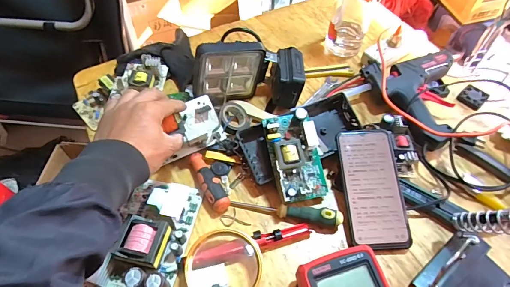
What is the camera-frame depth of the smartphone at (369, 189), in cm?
44.7
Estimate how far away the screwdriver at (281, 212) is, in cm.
43.7
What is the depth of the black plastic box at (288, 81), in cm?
54.0
